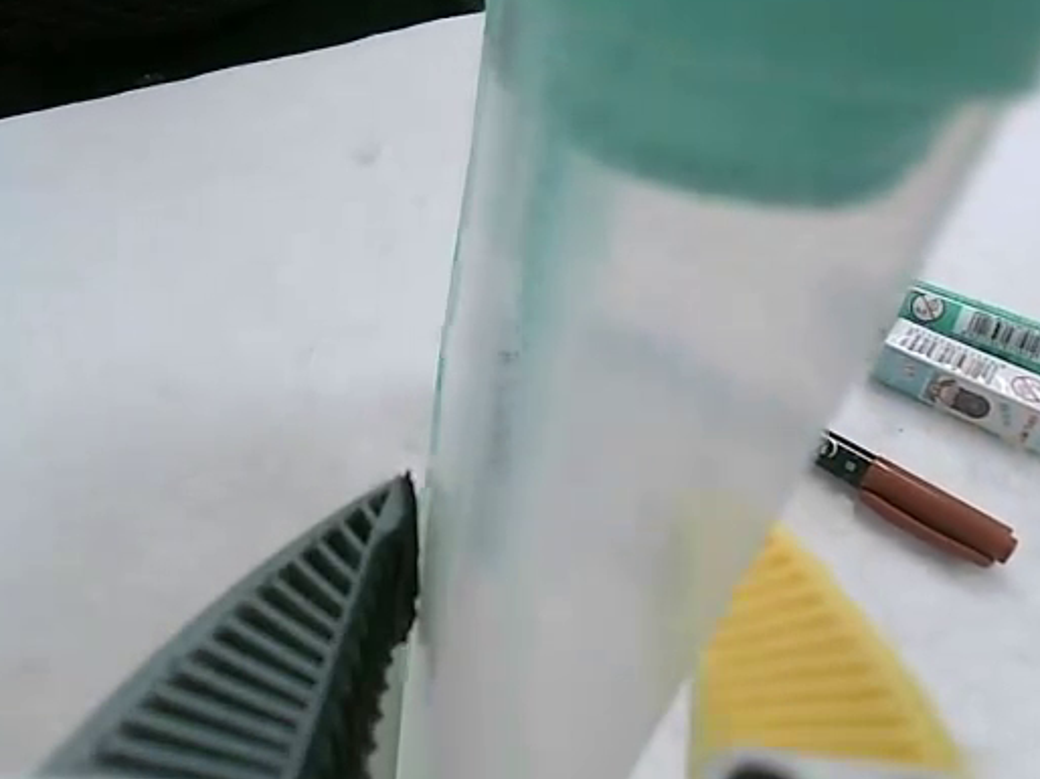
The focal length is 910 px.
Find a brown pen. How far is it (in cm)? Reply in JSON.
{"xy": [921, 502], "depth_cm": 25.1}
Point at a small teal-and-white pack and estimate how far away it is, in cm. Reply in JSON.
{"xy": [978, 373], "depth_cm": 27.8}
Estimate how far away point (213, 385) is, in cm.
31.1
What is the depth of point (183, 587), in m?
0.256
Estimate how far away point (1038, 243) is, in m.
0.330
